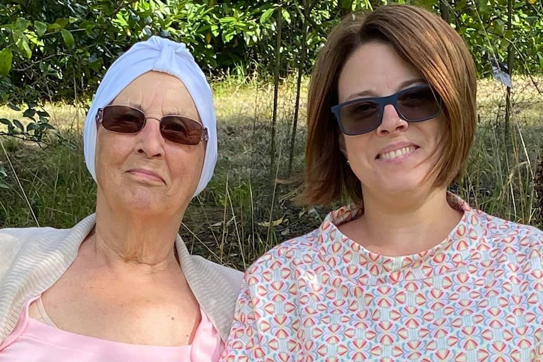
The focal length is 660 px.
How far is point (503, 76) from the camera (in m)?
2.903
